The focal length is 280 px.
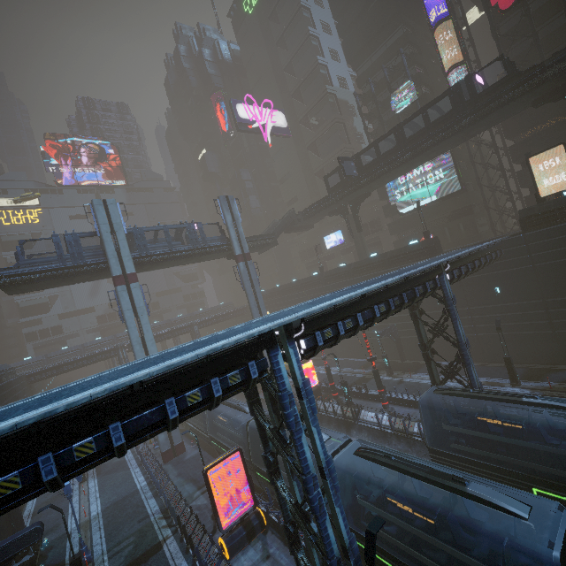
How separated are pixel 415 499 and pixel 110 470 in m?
31.6

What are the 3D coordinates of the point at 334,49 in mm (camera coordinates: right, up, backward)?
(10763, 48480, -58875)

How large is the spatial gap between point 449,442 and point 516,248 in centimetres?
1863

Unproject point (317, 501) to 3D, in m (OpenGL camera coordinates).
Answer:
(1.18, -7.61, -9.84)

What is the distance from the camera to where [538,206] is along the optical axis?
24.4 metres

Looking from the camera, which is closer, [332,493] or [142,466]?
[332,493]

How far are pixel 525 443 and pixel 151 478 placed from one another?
2718 centimetres

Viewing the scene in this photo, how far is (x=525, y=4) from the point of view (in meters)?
28.1

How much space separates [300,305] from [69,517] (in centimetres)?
2741

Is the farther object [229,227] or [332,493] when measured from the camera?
[229,227]

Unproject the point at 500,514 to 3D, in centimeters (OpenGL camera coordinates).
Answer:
(756, -806, -986)

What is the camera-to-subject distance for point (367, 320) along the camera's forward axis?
1364cm

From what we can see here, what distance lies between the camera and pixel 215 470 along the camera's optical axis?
24.2 meters

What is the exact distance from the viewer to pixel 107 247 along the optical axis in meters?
28.3

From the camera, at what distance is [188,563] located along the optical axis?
621 inches

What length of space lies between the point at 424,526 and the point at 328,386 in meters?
23.0

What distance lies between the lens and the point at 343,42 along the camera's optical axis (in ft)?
148

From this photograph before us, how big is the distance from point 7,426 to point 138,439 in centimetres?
283

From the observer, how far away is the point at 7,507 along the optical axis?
5938mm

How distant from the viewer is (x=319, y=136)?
58656 mm

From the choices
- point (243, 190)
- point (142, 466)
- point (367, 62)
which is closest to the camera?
point (142, 466)

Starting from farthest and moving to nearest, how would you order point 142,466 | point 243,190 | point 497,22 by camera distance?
point 243,190
point 497,22
point 142,466
